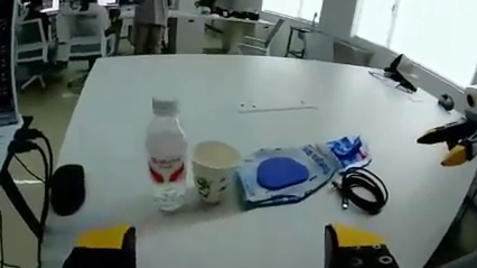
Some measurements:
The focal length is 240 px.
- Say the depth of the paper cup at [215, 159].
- 34.9 centimetres
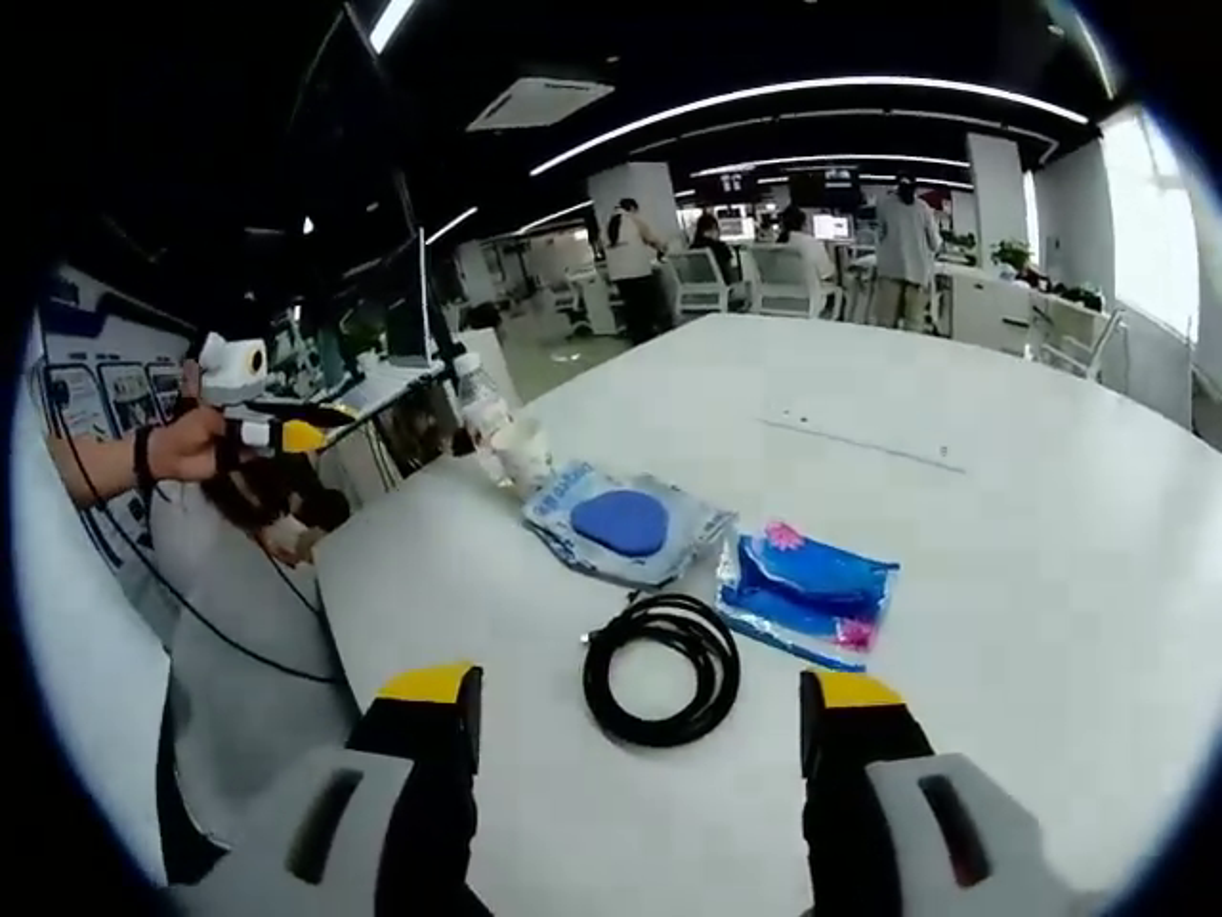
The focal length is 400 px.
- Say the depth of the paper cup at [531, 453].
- 43.8 centimetres
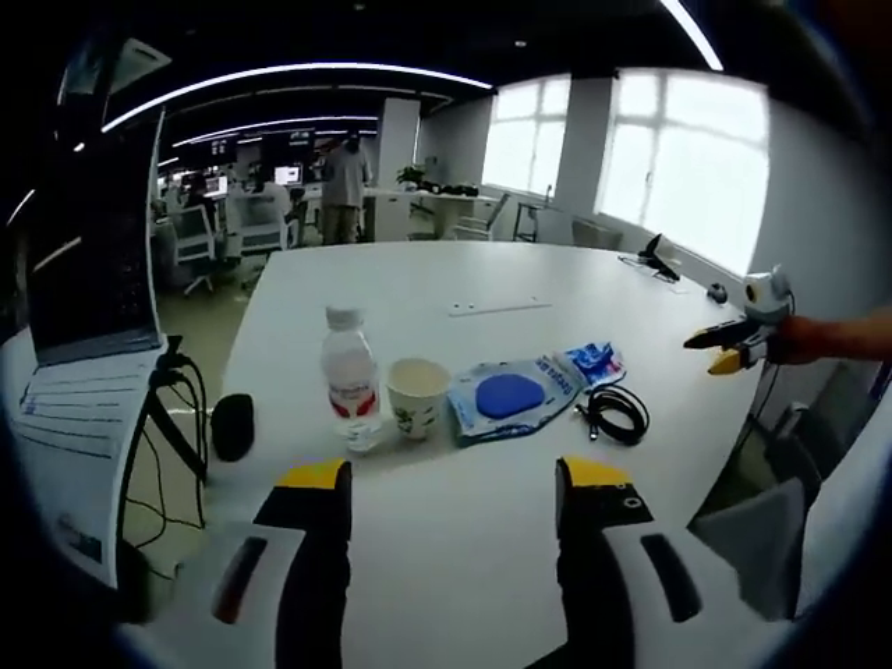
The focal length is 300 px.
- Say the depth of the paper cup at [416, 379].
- 32.8 centimetres
